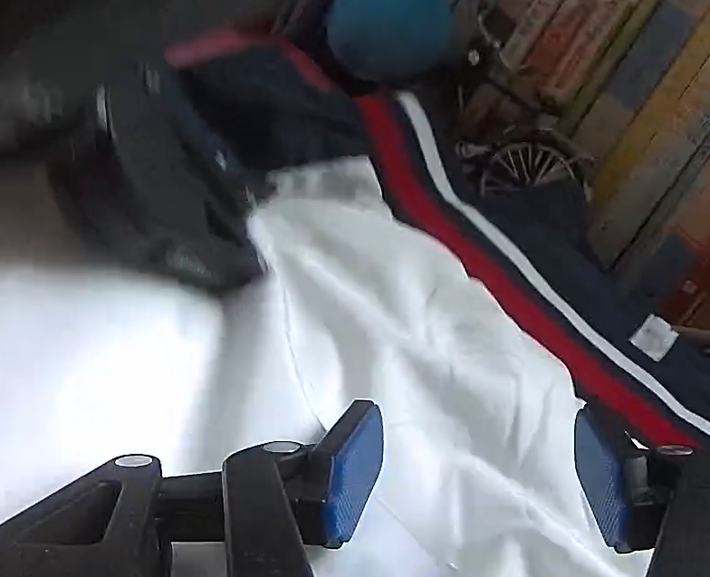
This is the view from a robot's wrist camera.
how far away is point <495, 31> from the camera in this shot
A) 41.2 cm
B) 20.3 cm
A) 41.2 cm

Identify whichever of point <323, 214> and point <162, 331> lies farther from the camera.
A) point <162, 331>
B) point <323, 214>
B) point <323, 214>

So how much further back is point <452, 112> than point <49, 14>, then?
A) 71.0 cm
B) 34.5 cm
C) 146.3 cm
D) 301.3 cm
B) 34.5 cm

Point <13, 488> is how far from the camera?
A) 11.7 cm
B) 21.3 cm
A) 11.7 cm

